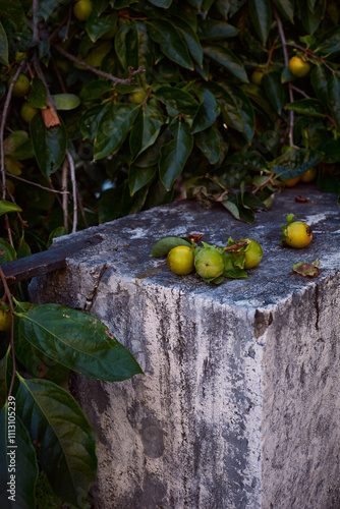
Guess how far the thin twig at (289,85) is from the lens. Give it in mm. The depth is 1495 mm.
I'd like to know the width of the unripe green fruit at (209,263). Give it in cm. That'd be about 3.9 cm.
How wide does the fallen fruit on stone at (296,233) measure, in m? Roughly 0.044 m.
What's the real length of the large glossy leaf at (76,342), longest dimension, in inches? Roughly 6.5 in at its longest.
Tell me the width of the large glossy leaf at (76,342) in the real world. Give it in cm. Approximately 6.6 cm.
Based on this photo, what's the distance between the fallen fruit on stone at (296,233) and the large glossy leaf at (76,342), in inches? They're about 13.3 in apart.
